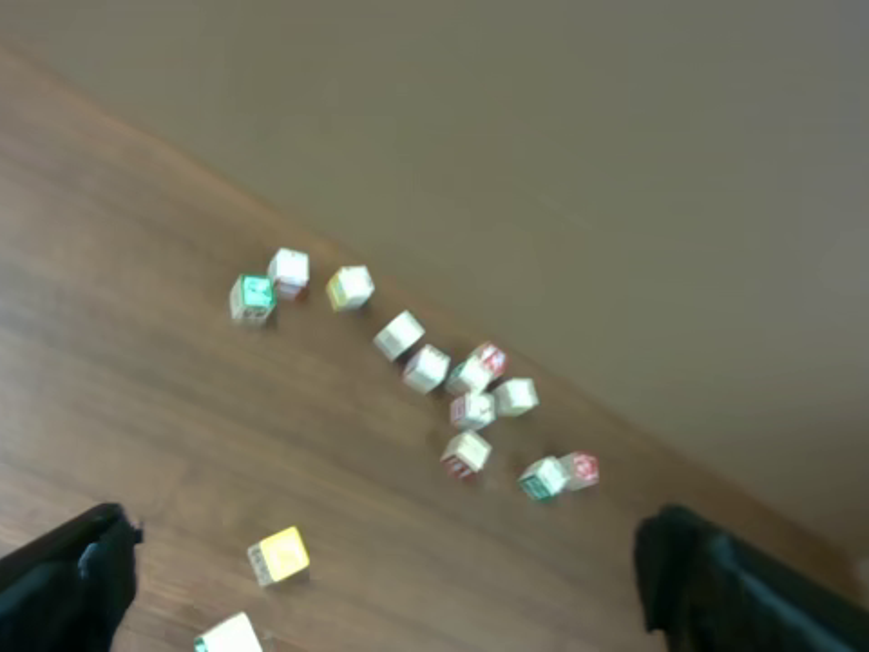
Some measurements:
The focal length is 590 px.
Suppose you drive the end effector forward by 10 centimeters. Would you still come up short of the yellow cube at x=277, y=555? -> Yes
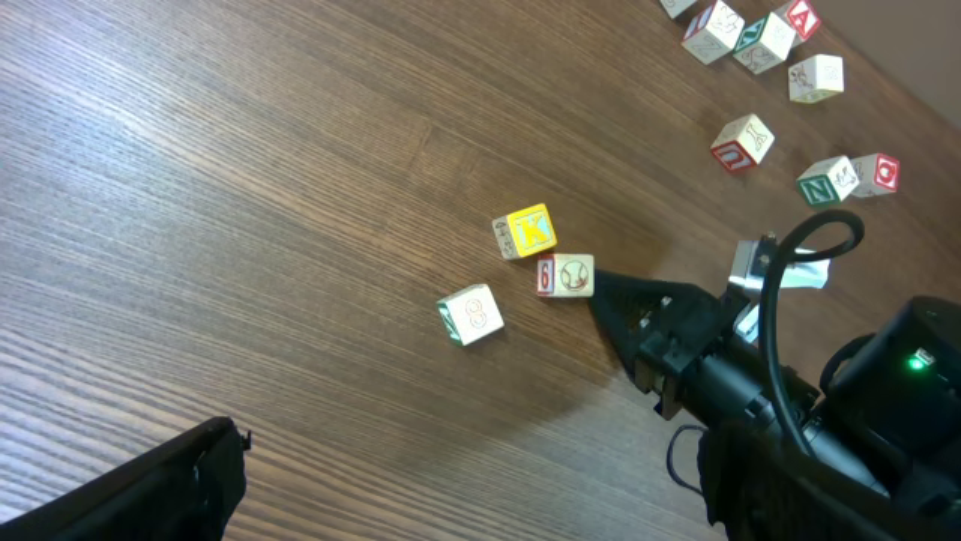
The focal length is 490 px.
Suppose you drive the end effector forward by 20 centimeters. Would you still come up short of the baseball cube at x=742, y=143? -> Yes
